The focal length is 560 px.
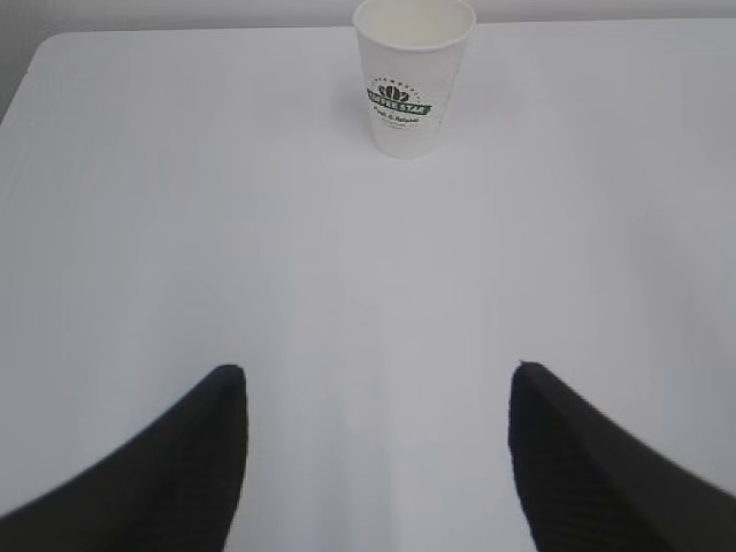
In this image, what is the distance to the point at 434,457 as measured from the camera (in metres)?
0.342

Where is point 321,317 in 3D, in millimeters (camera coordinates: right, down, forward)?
(-33, 43, 402)

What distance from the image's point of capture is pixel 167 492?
78mm

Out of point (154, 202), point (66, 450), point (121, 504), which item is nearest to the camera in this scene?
point (121, 504)

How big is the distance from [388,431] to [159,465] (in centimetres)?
28.6

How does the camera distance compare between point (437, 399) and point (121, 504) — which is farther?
point (437, 399)

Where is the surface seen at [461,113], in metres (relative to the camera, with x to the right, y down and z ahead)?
(0.090, -0.140, 0.548)

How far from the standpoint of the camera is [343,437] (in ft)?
1.141

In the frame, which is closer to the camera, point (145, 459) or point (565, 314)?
point (145, 459)

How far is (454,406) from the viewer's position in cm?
36.2

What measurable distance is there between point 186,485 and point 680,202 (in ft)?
1.616

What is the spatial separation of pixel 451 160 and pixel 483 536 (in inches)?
12.17

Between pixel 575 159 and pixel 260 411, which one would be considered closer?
pixel 260 411

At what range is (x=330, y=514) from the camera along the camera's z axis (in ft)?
1.052

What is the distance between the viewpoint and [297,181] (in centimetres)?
48.7

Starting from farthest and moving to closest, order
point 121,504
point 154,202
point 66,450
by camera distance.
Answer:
1. point 154,202
2. point 66,450
3. point 121,504

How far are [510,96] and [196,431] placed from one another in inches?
21.14

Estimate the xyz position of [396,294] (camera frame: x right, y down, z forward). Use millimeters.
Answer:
(21, 27, 416)

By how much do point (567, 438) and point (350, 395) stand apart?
11.25 inches

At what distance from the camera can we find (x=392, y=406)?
1.185 feet

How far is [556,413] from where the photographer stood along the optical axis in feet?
0.311

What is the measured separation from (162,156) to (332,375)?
0.860 ft

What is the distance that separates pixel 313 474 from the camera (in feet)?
1.097
